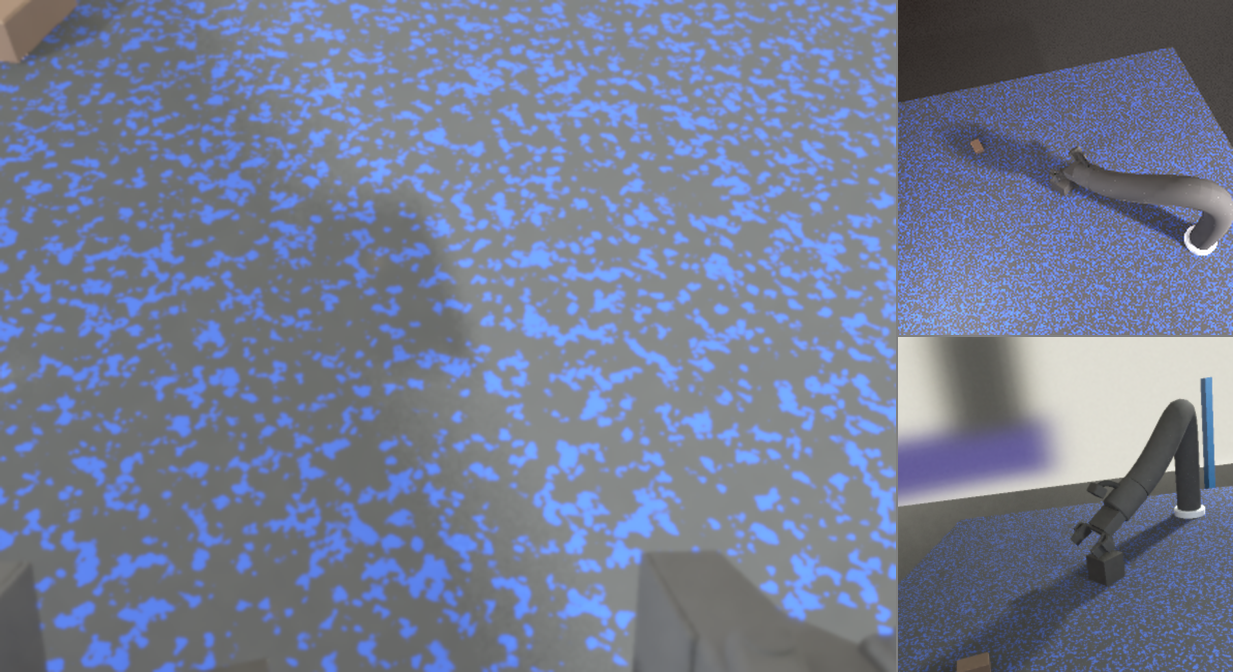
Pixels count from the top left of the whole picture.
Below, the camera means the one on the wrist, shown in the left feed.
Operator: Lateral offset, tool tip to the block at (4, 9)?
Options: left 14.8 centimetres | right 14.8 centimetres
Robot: left 14.8 centimetres
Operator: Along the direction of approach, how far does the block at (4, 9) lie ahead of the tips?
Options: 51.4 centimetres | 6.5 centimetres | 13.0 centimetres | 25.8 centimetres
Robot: 25.8 centimetres
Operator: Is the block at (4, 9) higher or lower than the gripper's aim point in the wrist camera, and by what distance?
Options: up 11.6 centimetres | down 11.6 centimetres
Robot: up 11.6 centimetres
